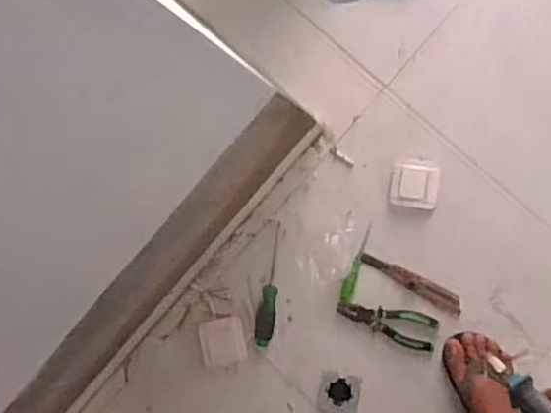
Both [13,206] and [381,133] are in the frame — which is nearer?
[13,206]

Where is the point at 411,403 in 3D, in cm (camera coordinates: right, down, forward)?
(24.6, 35.7, 122.6)

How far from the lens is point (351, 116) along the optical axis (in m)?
1.236

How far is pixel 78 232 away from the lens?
0.753 m

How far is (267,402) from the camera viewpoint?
1290 millimetres

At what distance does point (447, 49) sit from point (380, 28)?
0.127 metres

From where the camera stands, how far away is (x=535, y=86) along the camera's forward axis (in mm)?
1215

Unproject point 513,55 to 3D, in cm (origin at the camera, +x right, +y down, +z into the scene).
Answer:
(43.0, -27.3, 122.1)

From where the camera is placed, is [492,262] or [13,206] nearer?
[13,206]

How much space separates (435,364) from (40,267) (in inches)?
29.03

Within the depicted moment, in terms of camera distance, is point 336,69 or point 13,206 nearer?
point 13,206

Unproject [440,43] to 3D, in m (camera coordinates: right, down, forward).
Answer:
(0.297, -0.293, 1.222)

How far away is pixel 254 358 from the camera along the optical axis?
128.8 centimetres

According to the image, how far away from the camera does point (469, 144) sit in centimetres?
121.5

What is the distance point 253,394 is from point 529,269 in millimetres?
563

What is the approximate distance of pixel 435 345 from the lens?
1.204m

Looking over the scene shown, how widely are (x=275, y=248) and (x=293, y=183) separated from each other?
125 millimetres

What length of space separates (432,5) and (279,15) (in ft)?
0.911

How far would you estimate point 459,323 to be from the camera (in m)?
1.208

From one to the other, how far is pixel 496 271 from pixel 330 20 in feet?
1.797

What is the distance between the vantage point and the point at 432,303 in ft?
3.966
